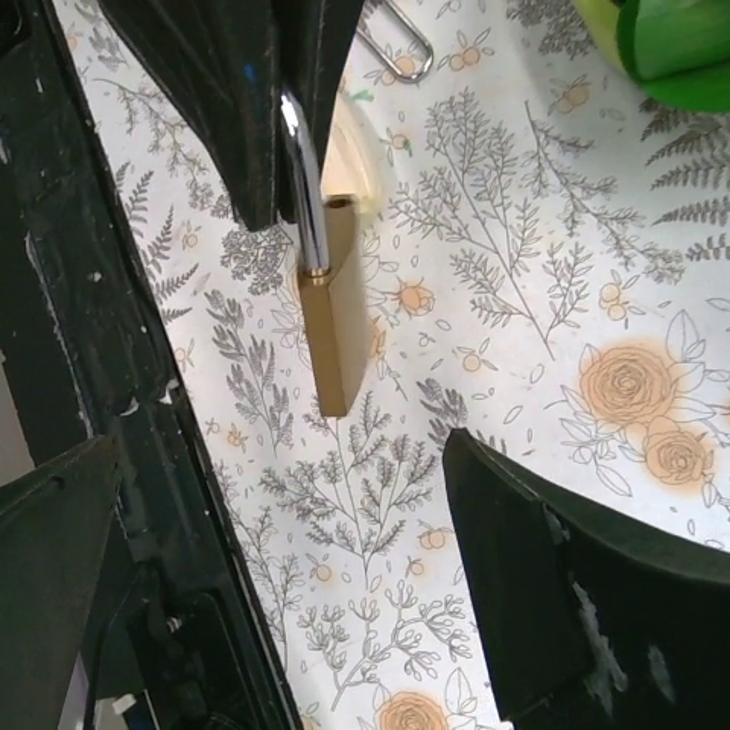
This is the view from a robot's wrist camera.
In which lateral direction, left or right, does the brass padlock sit relative to the gripper?
Right.
Going 0.08 m along the direction the fingers point: short of the brass padlock still?
No.
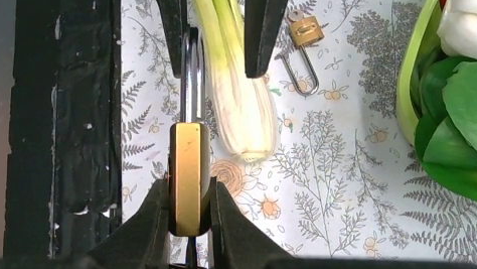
In which lateral direction, left or right, does the flowered cloth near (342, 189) sit relative to the gripper?
Right.
Going 0.08 m along the direction the fingers point: short of the flowered cloth still?
Yes.
